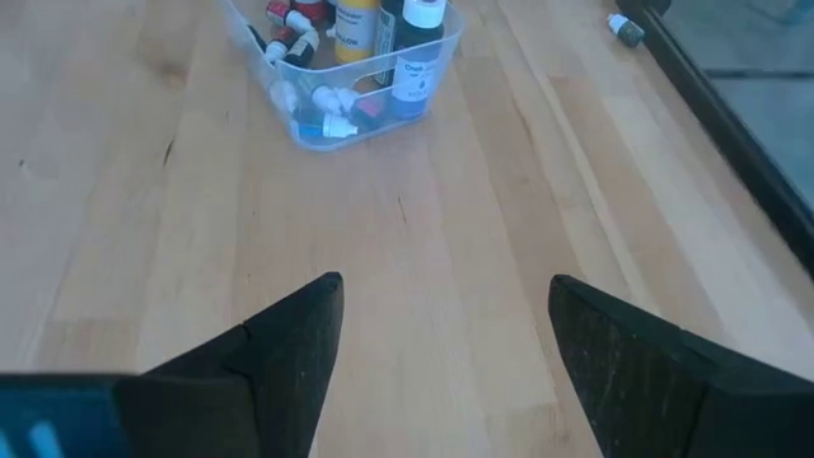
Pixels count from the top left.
Using the gripper's own axes, the move from the fingertips to the larger blue-labelled bottle at (x=420, y=27) is 0.00 m left, 0.09 m up and 0.21 m forward.
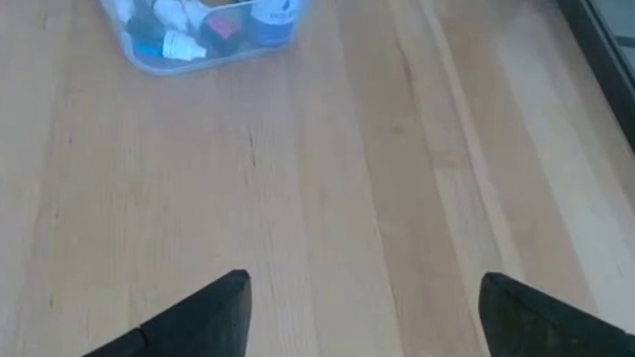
Using the gripper's own axes, the move from the fingertips to the purple bottle at (x=275, y=10) is 0.04 m left, 0.08 m up and 0.22 m forward.
